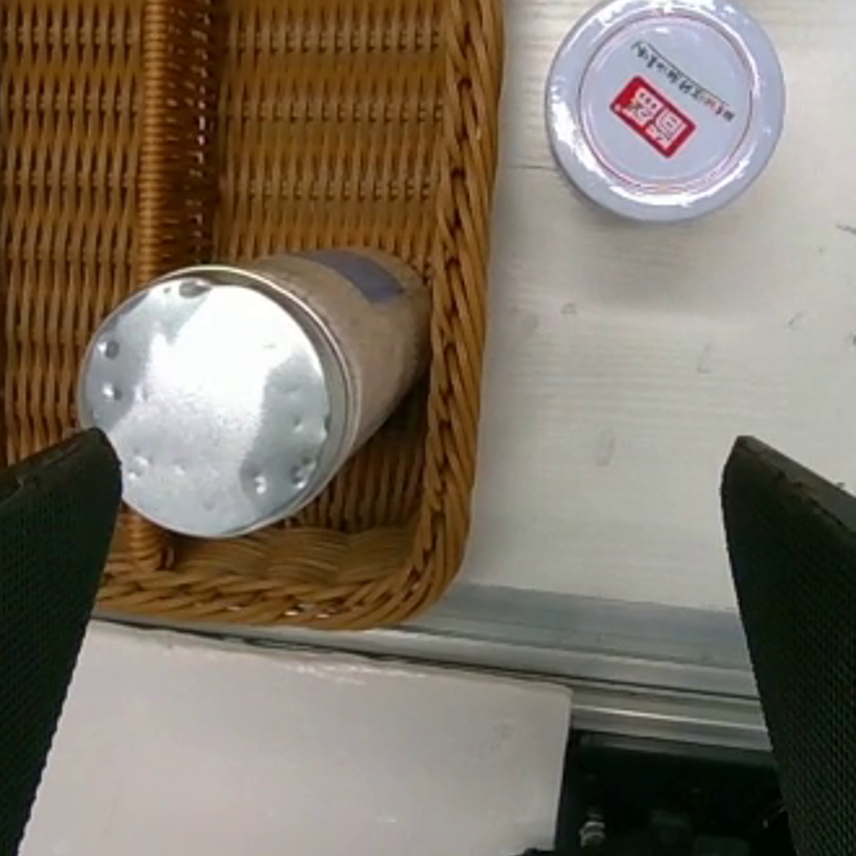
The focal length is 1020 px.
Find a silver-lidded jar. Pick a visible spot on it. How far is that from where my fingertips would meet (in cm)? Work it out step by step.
Where the fingertips would meet: at (416, 460), depth ≈ 14.9 cm
Silver-lidded jar: at (237, 382), depth ≈ 21.3 cm
Ahead = object depth − fingertip depth = 21.3 − 14.9 = 6.4 cm
Right of the fingertips ≈ -4.0 cm
Down from the fingertips ≈ -0.9 cm
Total distance = √(ahead² + right² + down²) = √(6.4² + (-4.0)² + (-0.9)²) = 7.6 cm
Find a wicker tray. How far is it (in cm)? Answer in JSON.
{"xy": [29, 19], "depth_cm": 36.1}
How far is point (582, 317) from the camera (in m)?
0.364
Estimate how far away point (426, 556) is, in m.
0.319
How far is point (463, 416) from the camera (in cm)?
30.9
